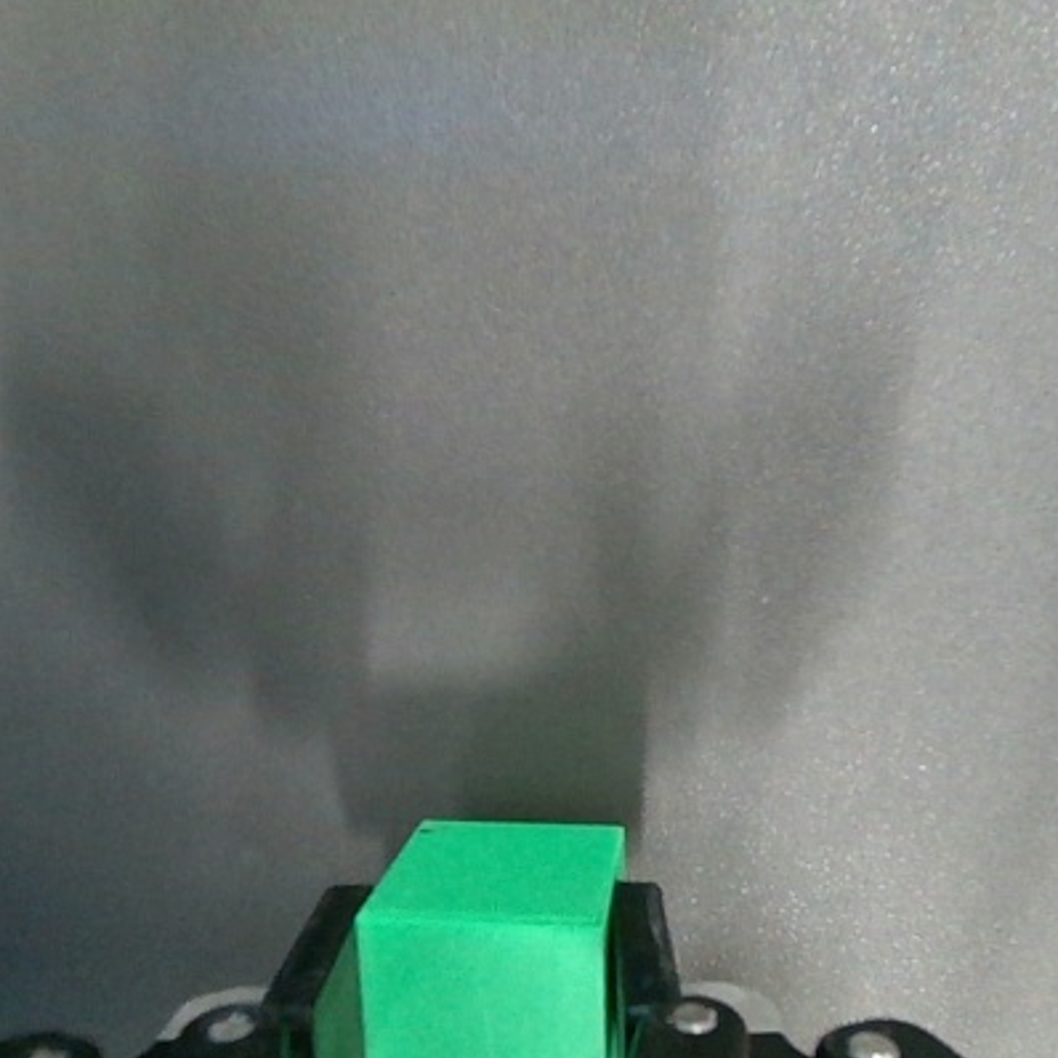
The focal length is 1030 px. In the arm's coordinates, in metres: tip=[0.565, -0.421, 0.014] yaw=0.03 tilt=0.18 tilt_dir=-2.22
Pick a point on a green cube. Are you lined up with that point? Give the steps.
Green cube: pixel (493, 990)
Going straight down, the gripper lands at: (493, 988)
Offset right in the picture: about 0.006 m
Offset up in the picture: about 0.019 m
Picture right, in the arm's axes = (cos(yaw), sin(yaw)) = (cos(0.03), sin(0.03)) = (1.000, 0.030)
Picture up, in the arm's axes = (-sin(yaw), cos(yaw)) = (-0.030, 1.000)
Move = offset right * picture right + offset up * picture up = 0.006 * (1.000, 0.030) + 0.019 * (-0.030, 1.000) = (0.005, 0.019) m
Target = tip + move = (0.565, -0.421) + (0.005, 0.019) = (0.570, -0.402) m
Distance to move = sqrt(0.005^2 + 0.019^2) = 0.01965 m
Lined up (within 0.02 m)? 0.01965 < 0.02, so yes
